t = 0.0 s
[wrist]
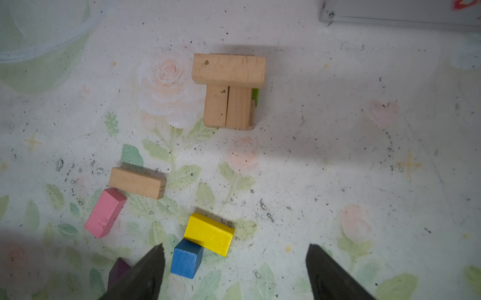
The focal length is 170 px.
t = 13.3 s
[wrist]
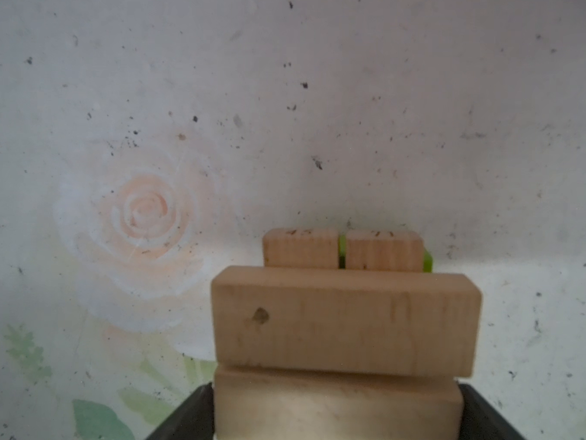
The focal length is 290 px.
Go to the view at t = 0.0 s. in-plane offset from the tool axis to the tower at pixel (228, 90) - Left: 6 mm, up: 65 mm.
